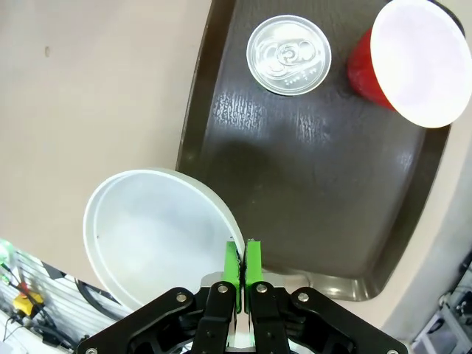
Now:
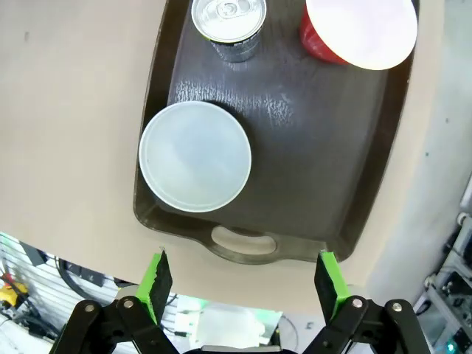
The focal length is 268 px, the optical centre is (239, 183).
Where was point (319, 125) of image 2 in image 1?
[361, 166]
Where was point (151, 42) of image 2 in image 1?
[187, 69]
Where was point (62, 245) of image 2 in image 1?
[85, 269]
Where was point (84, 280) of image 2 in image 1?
[104, 297]
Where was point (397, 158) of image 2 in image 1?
[433, 198]
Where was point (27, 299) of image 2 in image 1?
[43, 308]
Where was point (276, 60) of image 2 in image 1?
[322, 97]
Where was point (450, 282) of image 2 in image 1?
[464, 302]
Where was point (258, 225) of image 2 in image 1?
[292, 263]
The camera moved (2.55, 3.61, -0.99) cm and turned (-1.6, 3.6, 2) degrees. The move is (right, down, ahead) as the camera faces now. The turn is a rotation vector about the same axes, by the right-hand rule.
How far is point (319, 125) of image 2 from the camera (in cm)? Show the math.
Same point in image 1: (361, 166)
Lens distortion: too large to triangulate
Depth ≈ 29.6 cm
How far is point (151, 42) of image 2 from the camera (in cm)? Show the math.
Same point in image 1: (187, 69)
Lens distortion: too large to triangulate
Depth ≈ 27.0 cm
